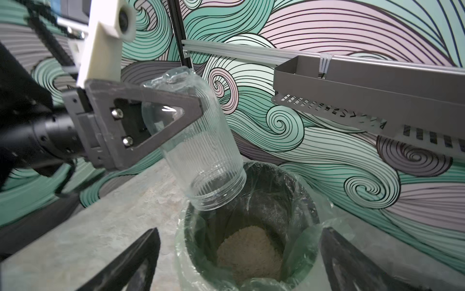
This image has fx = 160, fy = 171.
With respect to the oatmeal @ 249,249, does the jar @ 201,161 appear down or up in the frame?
Up

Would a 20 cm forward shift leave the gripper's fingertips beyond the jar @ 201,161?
Yep

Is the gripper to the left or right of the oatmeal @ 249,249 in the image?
Left

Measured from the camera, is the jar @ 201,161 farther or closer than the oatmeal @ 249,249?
Closer

